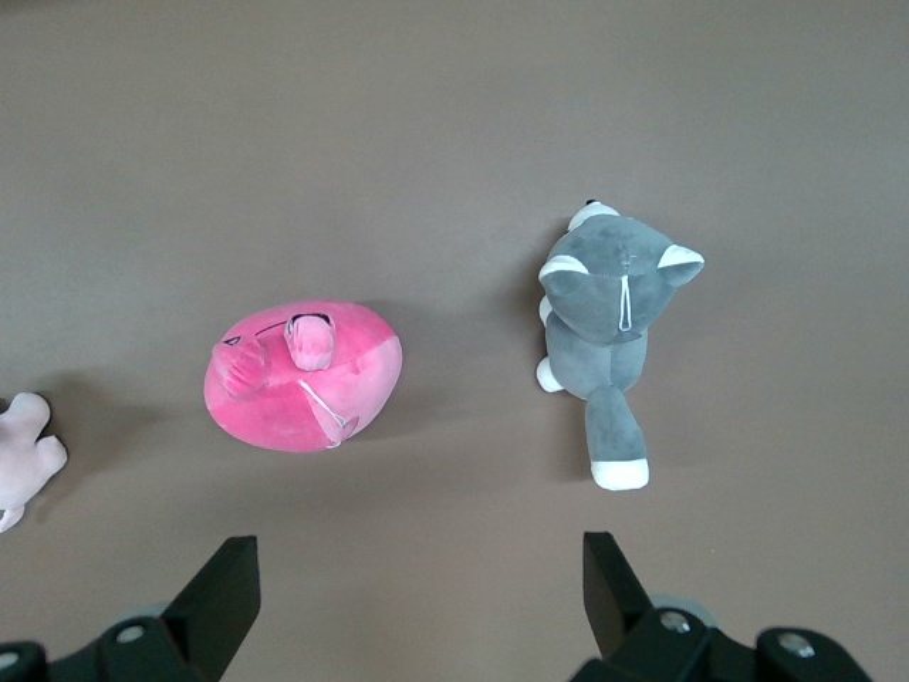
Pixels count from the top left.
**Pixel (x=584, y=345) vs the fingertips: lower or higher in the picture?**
Higher

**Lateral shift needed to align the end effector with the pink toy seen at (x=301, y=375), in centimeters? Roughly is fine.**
Left by 12 centimeters

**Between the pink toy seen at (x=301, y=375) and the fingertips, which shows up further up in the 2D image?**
The pink toy seen at (x=301, y=375)

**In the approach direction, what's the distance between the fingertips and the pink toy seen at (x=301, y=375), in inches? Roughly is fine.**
12 inches

